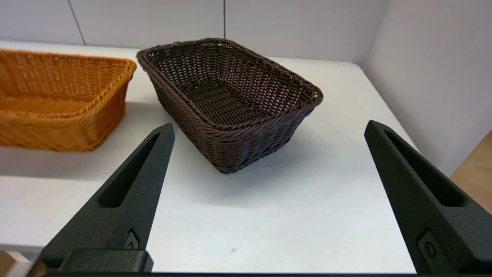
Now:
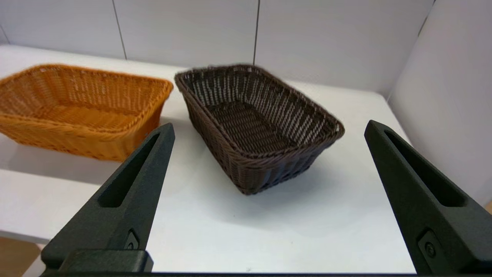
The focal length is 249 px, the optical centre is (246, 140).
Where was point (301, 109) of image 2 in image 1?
[276, 80]
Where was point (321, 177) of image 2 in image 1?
[302, 149]
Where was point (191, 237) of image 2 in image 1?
[168, 223]
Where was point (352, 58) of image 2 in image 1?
[325, 28]
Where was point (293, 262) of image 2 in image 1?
[280, 237]
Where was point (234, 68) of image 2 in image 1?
[202, 42]
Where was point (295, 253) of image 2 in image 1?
[281, 228]
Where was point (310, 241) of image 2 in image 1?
[296, 213]
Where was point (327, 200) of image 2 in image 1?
[310, 171]
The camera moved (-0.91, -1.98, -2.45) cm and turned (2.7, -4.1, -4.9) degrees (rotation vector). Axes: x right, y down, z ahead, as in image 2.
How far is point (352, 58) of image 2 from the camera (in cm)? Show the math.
Same point in image 1: (325, 28)
Lens distortion: small
Corrected for the turn = (325, 28) rotated by (-2.7, 4.1, 4.9) degrees = (352, 47)
Parallax in y = 47 - 58 = -11 px
Pixels from centre = 47 - 140 = -93 px
Depth = (focal length * move down - pixels from centre * move ahead) / parallax = (249 * (-1.98) - (-93) * (-2.45)) / (-11) = (-493.02 - 227.85) / (-11) = -720.87 / (-11) = 65.5 cm
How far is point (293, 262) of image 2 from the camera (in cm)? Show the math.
Same point in image 1: (280, 237)
Lens distortion: small
Corrected for the turn = (280, 237) rotated by (-2.7, 4.1, 4.9) degrees = (290, 255)
Parallax in y = 255 - 262 = -7 px, too small to triangulate
Depth by eye ~ 28.7 cm
